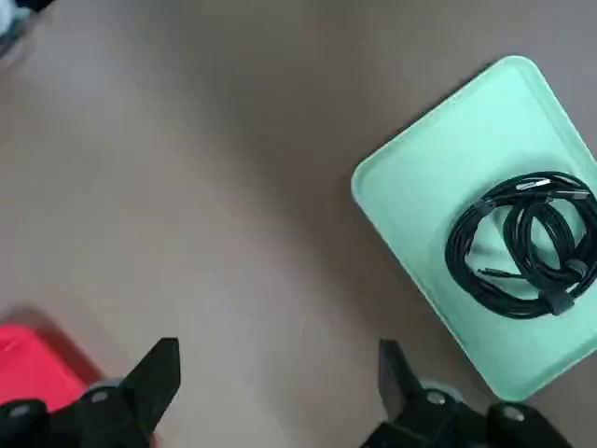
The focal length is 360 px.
In the gripper frame, the vertical correction needed to align with the pale mint-green tray at (502,128) is 13.6cm up.
Aligning the TCP with the pale mint-green tray at (502,128) requires a shift to the right.
Along the gripper's pointing direction, the pale mint-green tray at (502,128) lies ahead of the fingertips by 30.2cm.
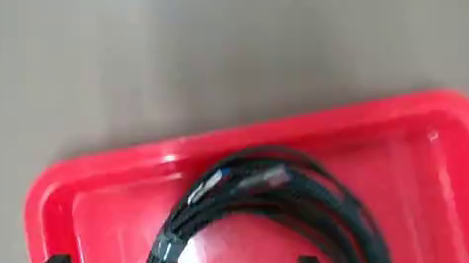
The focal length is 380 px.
In the gripper frame, the vertical correction needed to align with the red tray at (417,156) is 1.9cm up.
Aligning the TCP with the red tray at (417,156) requires a shift to the right.
Along the gripper's pointing direction, the red tray at (417,156) lies ahead of the fingertips by 14.2cm.
